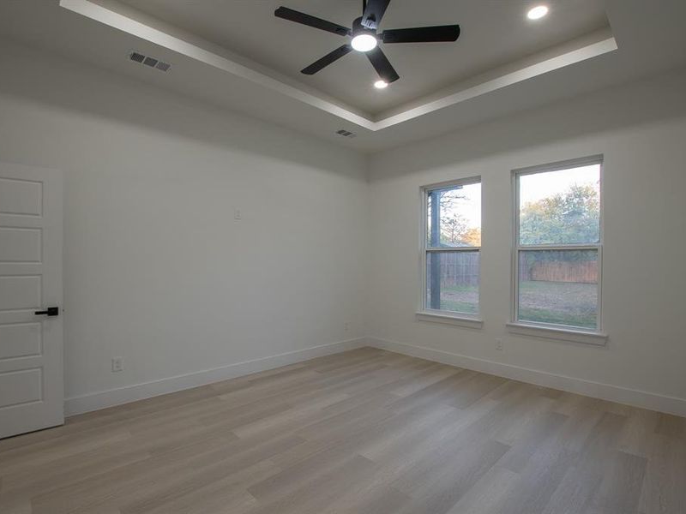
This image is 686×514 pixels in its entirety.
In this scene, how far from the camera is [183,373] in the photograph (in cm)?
370

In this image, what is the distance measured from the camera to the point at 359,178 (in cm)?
572

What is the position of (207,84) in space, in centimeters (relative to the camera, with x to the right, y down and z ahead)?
(-134, -169, 350)

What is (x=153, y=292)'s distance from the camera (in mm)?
3511

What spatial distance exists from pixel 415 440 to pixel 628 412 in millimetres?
2070

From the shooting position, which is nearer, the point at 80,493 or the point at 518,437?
the point at 80,493

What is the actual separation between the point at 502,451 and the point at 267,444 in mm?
1668

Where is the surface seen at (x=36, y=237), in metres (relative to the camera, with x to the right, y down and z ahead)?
(-2.40, -0.15, 2.76)

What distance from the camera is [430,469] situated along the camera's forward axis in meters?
2.34

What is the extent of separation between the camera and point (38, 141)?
9.57ft

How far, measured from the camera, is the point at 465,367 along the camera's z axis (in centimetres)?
458

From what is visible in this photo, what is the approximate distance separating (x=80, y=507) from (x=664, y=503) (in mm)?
3209

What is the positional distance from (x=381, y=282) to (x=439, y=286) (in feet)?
3.08

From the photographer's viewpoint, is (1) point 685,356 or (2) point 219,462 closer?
(2) point 219,462

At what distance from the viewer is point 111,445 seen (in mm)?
2544

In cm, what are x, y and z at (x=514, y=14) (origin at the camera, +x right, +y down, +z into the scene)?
(138, -196, 297)

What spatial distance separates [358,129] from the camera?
15.6ft

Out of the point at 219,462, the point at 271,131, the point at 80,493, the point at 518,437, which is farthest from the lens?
the point at 271,131

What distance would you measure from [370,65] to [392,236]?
248cm

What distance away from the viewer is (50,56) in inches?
117

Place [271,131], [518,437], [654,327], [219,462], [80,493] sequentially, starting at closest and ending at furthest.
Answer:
[80,493], [219,462], [518,437], [654,327], [271,131]

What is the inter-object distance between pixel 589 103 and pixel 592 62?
2.18ft

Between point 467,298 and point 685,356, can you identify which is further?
point 467,298
